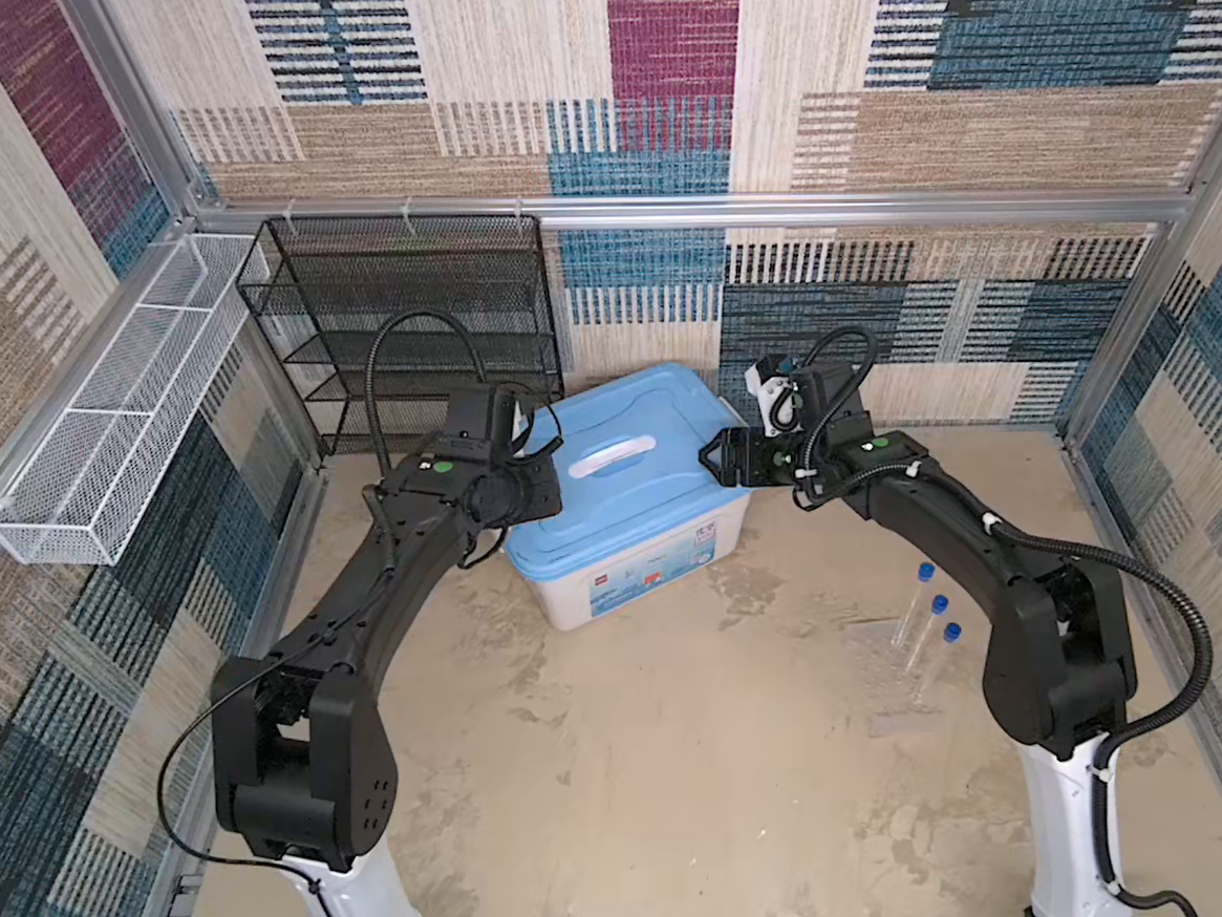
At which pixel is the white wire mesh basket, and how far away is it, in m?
(90, 488), 0.718 m
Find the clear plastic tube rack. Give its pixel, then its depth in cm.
(900, 679), 92.7 cm
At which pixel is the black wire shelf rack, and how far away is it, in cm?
(385, 319), 72.6 cm
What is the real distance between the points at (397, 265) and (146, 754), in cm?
64.6
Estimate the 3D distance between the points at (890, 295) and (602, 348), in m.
0.413
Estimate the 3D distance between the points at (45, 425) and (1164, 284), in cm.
128.2
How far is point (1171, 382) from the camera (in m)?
1.058
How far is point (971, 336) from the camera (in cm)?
116.8
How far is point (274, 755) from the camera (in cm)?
49.3
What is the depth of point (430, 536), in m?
0.596
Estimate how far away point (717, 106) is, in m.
0.895
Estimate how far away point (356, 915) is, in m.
0.556
